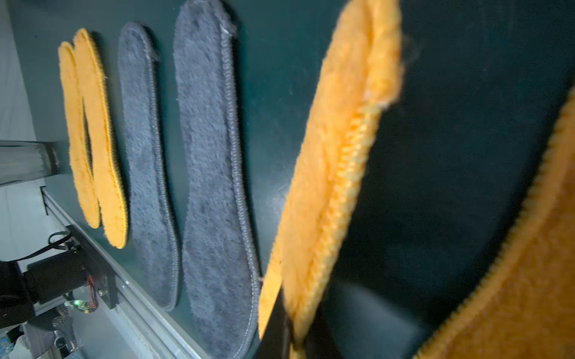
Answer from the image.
Input: Which object has the greater depth, the surface at 255,307 or the surface at 411,326? Tell me briefly.
Output: The surface at 255,307 lies farther out.
Input: Which of the two, the surface at 126,280 or the surface at 204,24, is further from the camera? Tell me briefly.
Output: The surface at 126,280 is further.
Input: Estimate depth: the surface at 394,211. Use cm. Roughly is fine. Tell me briefly.
Output: The camera is 9 centimetres from the surface at 394,211.
Input: The surface at 482,172 — depth in cm? Roughly is fine. Tell me briefly.
Output: Its depth is about 7 centimetres.
Input: what's the real distance the surface at 72,161 to the surface at 255,307
Use cm. Roughly is fine. Tell me briefly.
Output: Just about 35 centimetres.
Input: Estimate the camera's range to the surface at 72,161. Use cm. Roughly is fine. Tell me briefly.
Output: The surface at 72,161 sits about 30 centimetres away.
